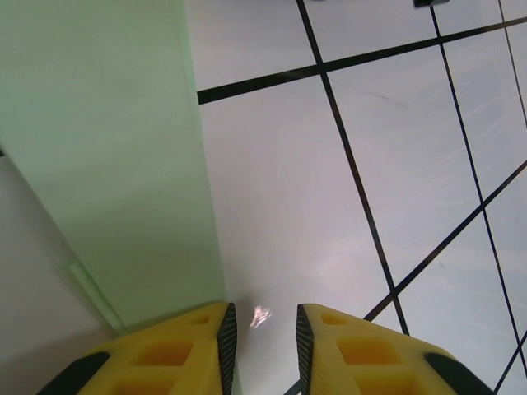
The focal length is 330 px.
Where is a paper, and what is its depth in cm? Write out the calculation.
Location: (108, 165)
Endpoints: (21, 171), (203, 145)
Size in the image = √((203 − 21)² + (171 − 145)²) = 184 px
Actual size ≈ 4.4 cm
Distance from the camera = focal length × actual size ÷ size in the image = 330 × 4.4 ÷ 184 = 7.9 cm
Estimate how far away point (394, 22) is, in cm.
15.6
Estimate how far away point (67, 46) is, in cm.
7.5
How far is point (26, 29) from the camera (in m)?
0.072
